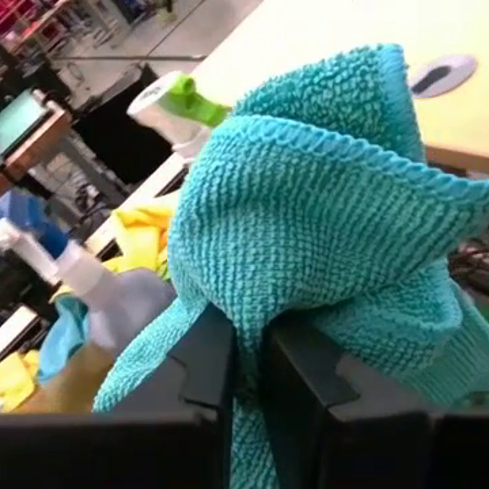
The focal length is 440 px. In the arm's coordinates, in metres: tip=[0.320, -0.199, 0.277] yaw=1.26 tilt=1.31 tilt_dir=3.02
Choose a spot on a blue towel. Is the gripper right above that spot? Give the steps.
Blue towel: pixel (322, 223)
Going straight down, the gripper lands at: (240, 322)
Error right in the picture ≈ 0.029 m
Error up in the picture ≈ 0.001 m
Picture right, in the arm's axes = (cos(yaw), sin(yaw)) = (cos(1.26), sin(1.26)) = (0.306, 0.952)
Picture up, in the arm's axes = (-sin(yaw), cos(yaw)) = (-0.952, 0.306)
Move = error right × picture right + error up × picture up = 0.029 × (0.306, 0.952) + 0.001 × (-0.952, 0.306) = (0.008, 0.028) m
Target = tip + move = (0.320, -0.199) + (0.008, 0.028) = (0.328, -0.171) m
Length of the move = √(0.008² + 0.028²) = 0.029 m
Lined up (within 0.02 m)? 0.029 ≥ 0.02, so no
